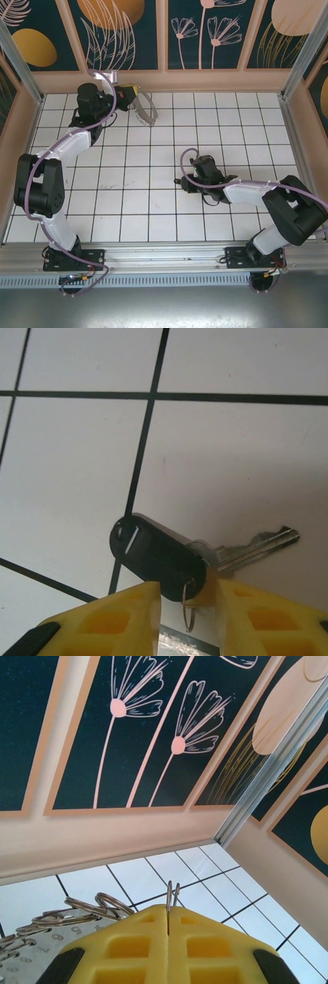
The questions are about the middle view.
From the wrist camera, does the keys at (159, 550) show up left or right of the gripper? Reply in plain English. To line up with the keys at (159, 550), the gripper must shift left.
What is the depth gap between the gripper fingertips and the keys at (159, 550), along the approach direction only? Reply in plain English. The gripper's remaining advance to be level with the keys at (159, 550) is 23 mm.
